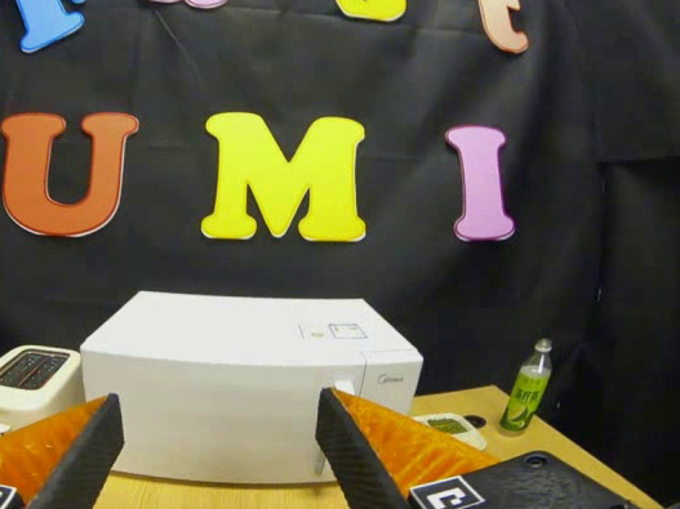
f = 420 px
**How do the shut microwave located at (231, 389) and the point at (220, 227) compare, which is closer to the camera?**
shut microwave located at (231, 389)

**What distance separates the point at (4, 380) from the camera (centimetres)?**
38

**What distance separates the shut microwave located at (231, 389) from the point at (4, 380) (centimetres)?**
31

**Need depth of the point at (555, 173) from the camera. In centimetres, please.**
96

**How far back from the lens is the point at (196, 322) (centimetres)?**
53

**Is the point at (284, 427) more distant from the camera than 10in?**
yes

